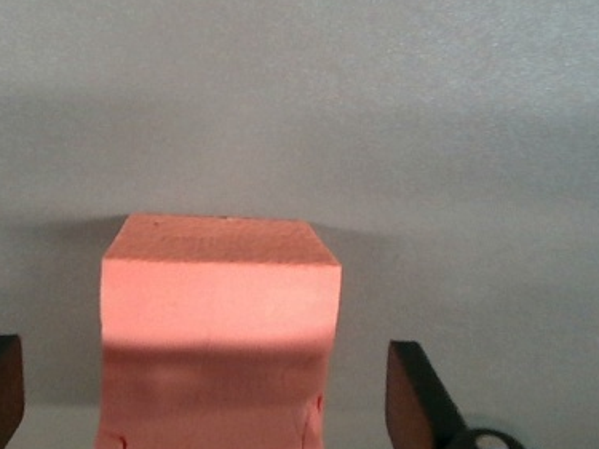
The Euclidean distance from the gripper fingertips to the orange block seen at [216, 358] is 0.7 inches.
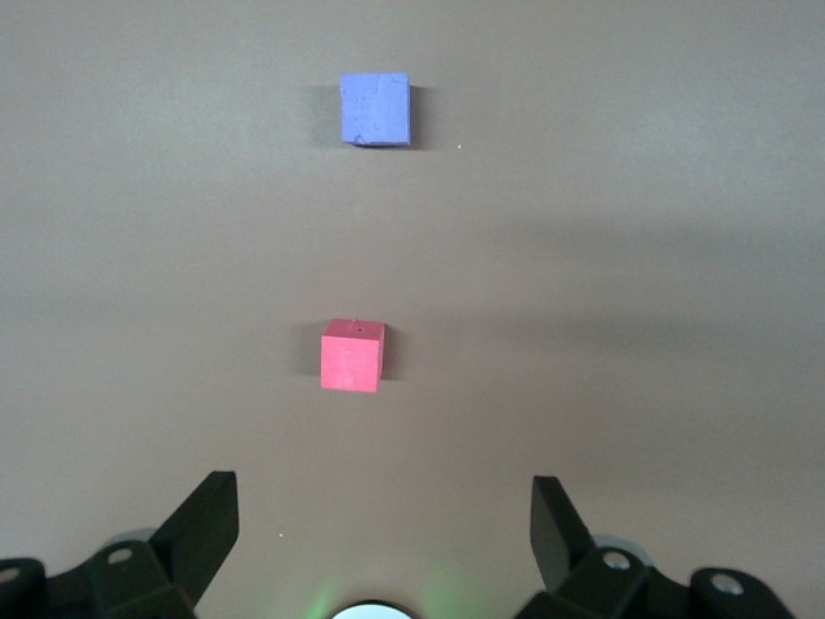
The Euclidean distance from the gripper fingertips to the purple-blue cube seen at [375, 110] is 14.9 inches.
